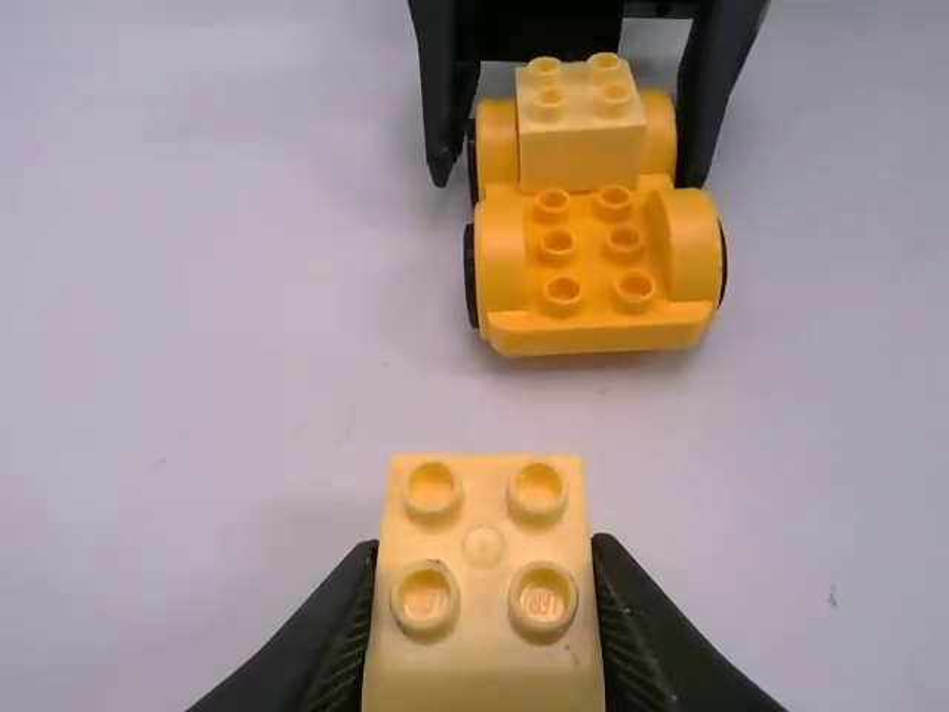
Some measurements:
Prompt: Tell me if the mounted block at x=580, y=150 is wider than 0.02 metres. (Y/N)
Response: Y

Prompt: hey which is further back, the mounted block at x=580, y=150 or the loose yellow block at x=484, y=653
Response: The mounted block

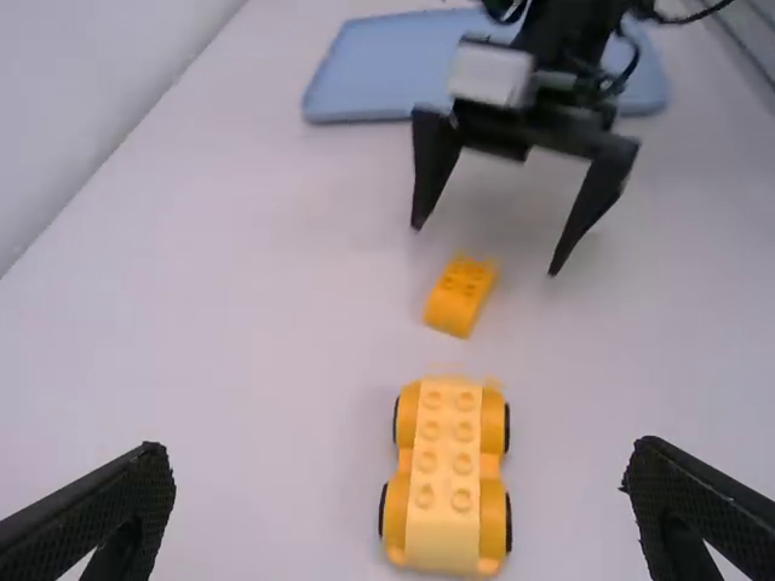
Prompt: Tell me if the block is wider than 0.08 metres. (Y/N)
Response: N

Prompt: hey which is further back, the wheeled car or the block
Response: The block

